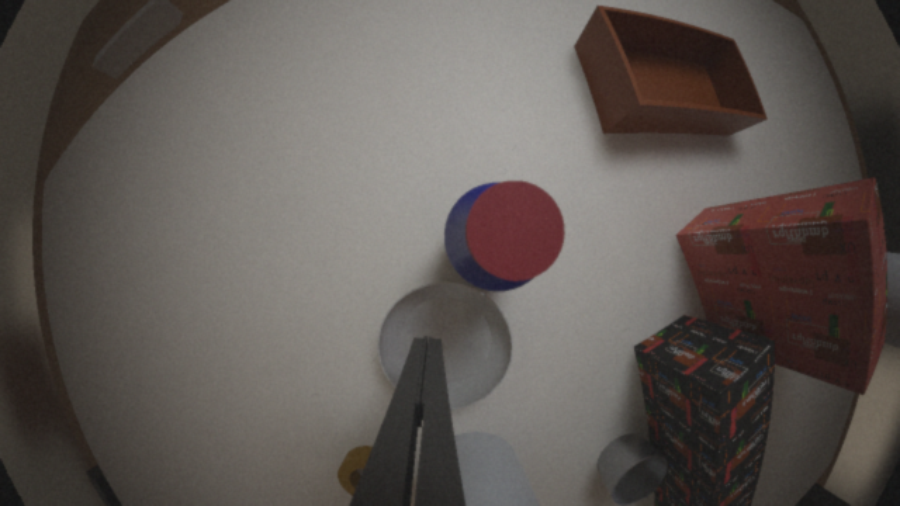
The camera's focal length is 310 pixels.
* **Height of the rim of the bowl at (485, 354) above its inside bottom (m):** 0.019
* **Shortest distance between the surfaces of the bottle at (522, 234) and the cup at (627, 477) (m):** 0.183
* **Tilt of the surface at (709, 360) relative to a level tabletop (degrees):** 90
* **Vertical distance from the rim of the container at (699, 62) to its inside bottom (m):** 0.052
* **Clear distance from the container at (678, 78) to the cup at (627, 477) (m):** 0.251
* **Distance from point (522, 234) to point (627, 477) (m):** 0.277
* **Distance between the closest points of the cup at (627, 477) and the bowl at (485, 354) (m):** 0.131
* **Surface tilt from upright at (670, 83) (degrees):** 90
